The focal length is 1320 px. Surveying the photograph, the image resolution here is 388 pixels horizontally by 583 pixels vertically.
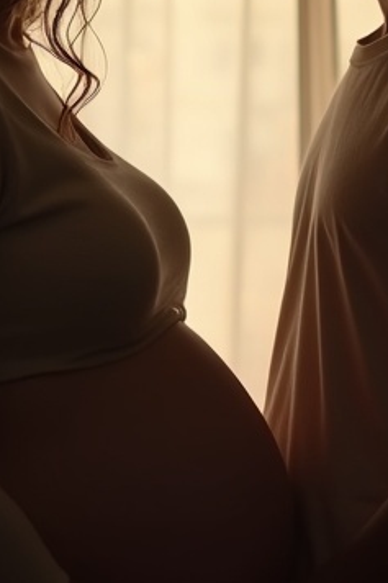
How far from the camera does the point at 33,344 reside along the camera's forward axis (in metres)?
1.14

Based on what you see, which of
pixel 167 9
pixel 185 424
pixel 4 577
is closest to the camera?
pixel 4 577

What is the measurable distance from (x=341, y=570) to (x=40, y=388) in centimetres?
32

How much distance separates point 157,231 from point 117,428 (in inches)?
8.9

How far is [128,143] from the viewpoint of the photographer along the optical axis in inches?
97.6

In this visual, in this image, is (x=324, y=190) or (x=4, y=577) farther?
(x=324, y=190)

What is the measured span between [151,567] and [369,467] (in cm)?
23

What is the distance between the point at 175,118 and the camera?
2495mm

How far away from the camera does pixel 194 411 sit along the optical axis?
1.27 m

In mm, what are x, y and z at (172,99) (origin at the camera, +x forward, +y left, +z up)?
(2472, 40, 362)

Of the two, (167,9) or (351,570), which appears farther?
(167,9)

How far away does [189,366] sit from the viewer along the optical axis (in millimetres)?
1288

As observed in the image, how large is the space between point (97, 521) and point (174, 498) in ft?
0.27

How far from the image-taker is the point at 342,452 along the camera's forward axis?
132cm

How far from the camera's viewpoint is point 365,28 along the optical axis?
246cm

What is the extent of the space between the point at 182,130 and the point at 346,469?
129 centimetres

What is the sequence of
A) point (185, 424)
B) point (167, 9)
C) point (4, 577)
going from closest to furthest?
point (4, 577) < point (185, 424) < point (167, 9)

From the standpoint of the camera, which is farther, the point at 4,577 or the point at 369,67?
the point at 369,67

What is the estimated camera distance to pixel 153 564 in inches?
48.2

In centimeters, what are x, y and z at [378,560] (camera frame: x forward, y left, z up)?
(122, -17, -24)

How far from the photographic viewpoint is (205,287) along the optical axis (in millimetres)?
2502

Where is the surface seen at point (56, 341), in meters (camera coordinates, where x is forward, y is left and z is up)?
(1.14, 0.12, -0.04)

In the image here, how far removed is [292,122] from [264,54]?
138mm
